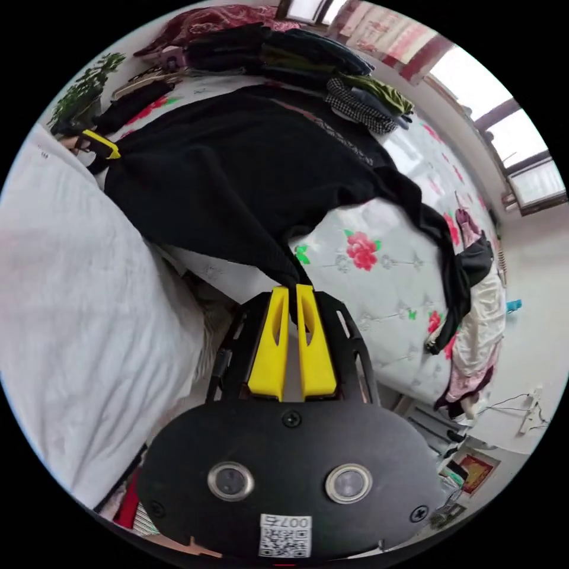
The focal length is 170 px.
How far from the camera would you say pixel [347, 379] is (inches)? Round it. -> That's 2 in.
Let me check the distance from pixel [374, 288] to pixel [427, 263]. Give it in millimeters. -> roughly 202 mm
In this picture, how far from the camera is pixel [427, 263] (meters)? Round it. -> Depth: 0.31 m.
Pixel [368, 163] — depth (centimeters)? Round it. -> About 29 cm.
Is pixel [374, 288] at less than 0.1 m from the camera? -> no
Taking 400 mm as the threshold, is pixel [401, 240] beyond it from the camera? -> no
